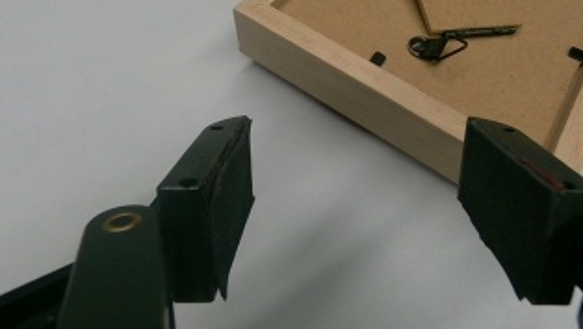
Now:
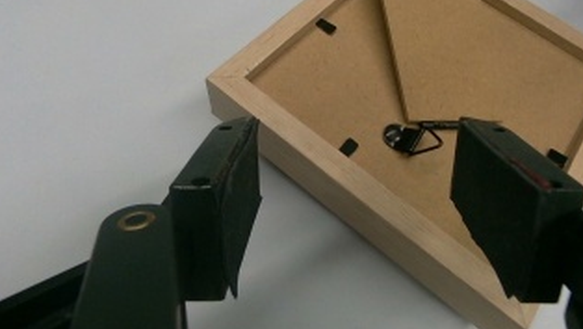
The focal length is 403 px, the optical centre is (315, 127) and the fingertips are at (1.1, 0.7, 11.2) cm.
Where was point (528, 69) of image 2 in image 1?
out of view
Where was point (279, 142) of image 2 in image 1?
[309, 58]
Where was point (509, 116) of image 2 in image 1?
[527, 21]
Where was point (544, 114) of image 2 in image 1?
[562, 17]
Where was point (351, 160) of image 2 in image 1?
[382, 69]
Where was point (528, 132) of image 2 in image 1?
[547, 35]
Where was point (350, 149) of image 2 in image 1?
[379, 60]
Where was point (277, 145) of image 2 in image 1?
[308, 65]
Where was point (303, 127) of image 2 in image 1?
[332, 43]
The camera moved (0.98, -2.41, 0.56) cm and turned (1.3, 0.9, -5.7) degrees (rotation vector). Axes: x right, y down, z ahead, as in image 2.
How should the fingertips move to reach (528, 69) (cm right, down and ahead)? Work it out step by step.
In image 1: out of view, so can't triangulate
Estimated depth ~ 15.7 cm
Right of the camera = (x - centre x) * depth / focal length = (528 - 315) * 15.7 / 403 = 8.3 cm
Down from the camera = (y - centre y) * depth / focal length = (69 - 127) * 15.7 / 403 = -2.3 cm
Offset = (right, down, depth) - fingertips = (8.3, -2.3, 15.7) - (1.1, 0.7, 11.2) = (7.2, -3.0, 4.5) cm
Between the fingers? no
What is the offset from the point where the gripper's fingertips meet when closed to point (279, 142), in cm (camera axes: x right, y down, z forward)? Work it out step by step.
In image 1: (309, 58)
Lens distortion: small
With the camera's turn undone = (309, 58) rotated by (-1.3, -0.9, 5.7) degrees = (309, 67)
Shift in y = 67 - 142 = -75 px
Pixels from centre = 67 - 127 = -60 px
Depth = (focal length * move down - pixels from centre * move ahead) / shift = (403 * (-2.41) - (-60) * 0.56) / (-75) = (-971.23 - (-33.6)) / (-75) = -937.63 / (-75) = 12.5 cm
Right of the camera = (x - centre x) * depth / focal length = (279 - 315) * 12.5 / 403 = -1.1 cm
Down from the camera = (y - centre y) * depth / focal length = (142 - 127) * 12.5 / 403 = 0.5 cm
Offset = (right, down, depth) - fingertips = (-1.1, 0.5, 12.5) - (1.1, 0.7, 11.2) = (-2.2, -0.2, 1.3) cm
Between the fingers? maybe
